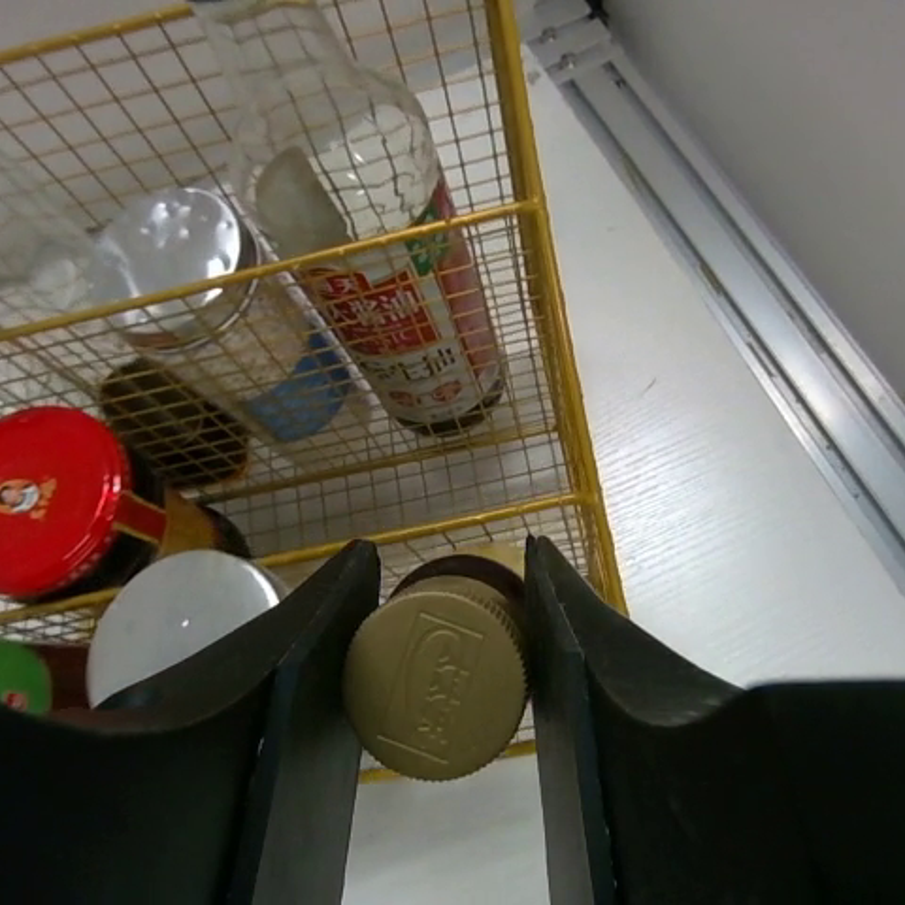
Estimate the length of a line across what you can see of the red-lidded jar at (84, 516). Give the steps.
Real size ≈ 6.4 cm
Opposite edges: (60, 407), (101, 590)
Apparent size = sqrt((101 - 60)^2 + (590 - 407)^2) = 188 px
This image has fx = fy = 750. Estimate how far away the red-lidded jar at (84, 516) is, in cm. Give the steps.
Distance = focal length * real size / apparent size = 750 * 6.4 / 188 = 25.5 cm
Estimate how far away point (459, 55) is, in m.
0.522
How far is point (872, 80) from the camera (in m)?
0.353
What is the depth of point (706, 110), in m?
0.479
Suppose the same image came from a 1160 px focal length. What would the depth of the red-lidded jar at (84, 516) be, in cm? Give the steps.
Distance = focal length * real size / apparent size = 1160 * 6.4 / 188 = 39.5 cm
